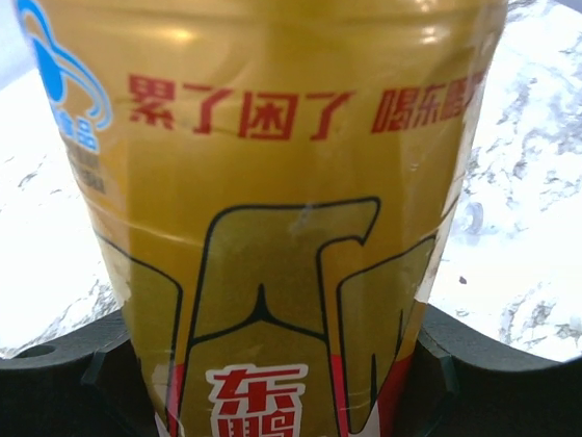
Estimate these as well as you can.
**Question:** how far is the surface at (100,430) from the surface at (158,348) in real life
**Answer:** Approximately 0.7 inches.

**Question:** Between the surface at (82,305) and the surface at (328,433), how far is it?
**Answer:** About 15.5 inches apart.

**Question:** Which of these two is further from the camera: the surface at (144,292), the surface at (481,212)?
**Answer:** The surface at (481,212), by depth.

